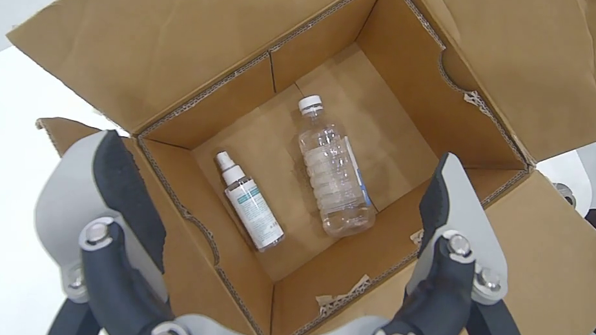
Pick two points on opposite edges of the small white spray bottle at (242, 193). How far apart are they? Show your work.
Real size ≈ 13.8 cm
Opposite edges: (219, 152), (272, 246)
Size in the image = √((272 - 219)² + (246 - 152)²) = 108 px
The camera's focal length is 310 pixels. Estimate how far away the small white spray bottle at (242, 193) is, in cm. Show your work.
Distance from the camera = focal length × real size / size in the image = 310 × 13.8 / 108 = 39.6 cm
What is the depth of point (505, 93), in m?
0.276
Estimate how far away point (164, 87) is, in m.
0.264
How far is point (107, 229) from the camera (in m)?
0.082
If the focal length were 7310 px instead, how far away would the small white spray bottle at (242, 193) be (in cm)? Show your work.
Distance from the camera = focal length × real size / size in the image = 7310 × 13.8 / 108 = 934.1 cm
